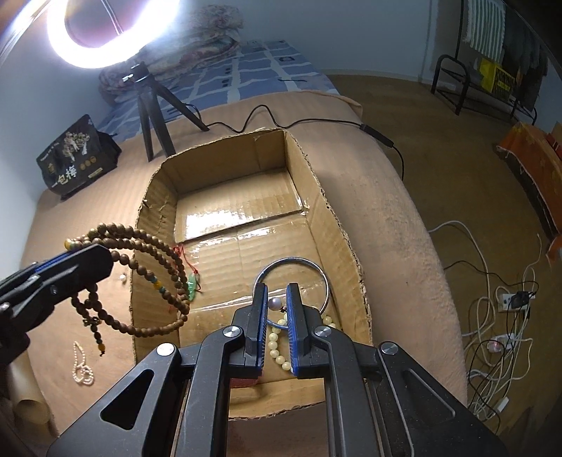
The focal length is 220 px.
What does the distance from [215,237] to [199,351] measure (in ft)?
0.579

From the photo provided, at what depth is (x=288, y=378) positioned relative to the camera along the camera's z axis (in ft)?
0.508

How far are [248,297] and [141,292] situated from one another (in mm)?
101

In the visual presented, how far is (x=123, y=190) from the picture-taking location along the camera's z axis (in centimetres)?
32.4

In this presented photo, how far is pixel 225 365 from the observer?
63mm

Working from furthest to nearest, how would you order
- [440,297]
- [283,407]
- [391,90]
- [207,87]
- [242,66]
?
[391,90]
[242,66]
[207,87]
[440,297]
[283,407]

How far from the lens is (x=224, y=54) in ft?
2.365

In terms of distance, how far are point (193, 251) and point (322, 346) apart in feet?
0.630

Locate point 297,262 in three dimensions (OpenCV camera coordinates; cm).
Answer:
(2.0, 2.8, 20.9)

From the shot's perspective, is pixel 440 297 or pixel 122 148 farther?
pixel 122 148

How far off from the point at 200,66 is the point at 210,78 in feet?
0.930

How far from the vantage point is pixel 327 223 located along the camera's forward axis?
176 millimetres

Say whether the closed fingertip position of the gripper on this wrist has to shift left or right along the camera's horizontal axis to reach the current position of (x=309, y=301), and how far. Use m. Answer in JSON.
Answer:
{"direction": "right", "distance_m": 0.029}

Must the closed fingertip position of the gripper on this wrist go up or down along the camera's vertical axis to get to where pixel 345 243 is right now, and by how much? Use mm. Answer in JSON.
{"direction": "up", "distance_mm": 29}

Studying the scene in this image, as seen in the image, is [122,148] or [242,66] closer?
[122,148]

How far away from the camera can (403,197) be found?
9.71 inches

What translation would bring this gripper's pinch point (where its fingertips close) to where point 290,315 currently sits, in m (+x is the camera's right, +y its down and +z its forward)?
(0.005, 0.000, -0.037)

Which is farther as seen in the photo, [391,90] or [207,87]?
[391,90]

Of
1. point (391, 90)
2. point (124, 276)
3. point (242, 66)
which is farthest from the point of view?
point (391, 90)

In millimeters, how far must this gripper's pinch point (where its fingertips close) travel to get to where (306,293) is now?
69

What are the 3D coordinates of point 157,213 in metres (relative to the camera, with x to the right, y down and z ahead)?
(-0.137, -0.024, 0.221)

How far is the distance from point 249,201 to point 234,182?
0.042 metres

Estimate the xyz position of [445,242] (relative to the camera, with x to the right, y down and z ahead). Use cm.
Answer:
(52.8, 2.8, 52.3)

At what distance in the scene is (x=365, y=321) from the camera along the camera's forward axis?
125 millimetres

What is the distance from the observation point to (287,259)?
21.0cm

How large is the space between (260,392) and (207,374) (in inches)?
4.68

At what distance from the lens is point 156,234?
0.211 metres
